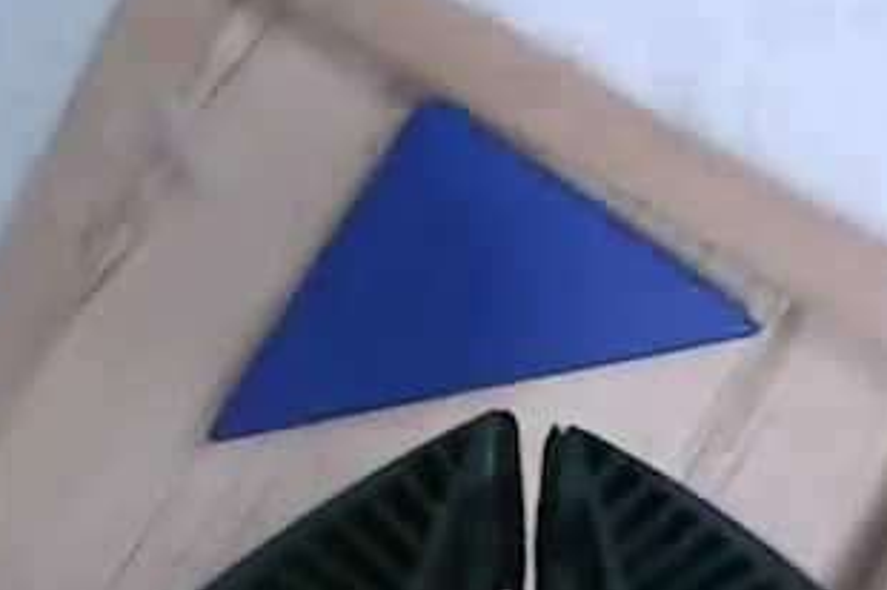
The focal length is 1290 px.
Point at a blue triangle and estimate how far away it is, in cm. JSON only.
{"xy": [462, 290], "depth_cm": 15.6}
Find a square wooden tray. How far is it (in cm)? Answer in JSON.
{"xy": [78, 451], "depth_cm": 15.8}
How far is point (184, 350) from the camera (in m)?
0.16
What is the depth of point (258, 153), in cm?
15.3
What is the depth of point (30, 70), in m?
0.15
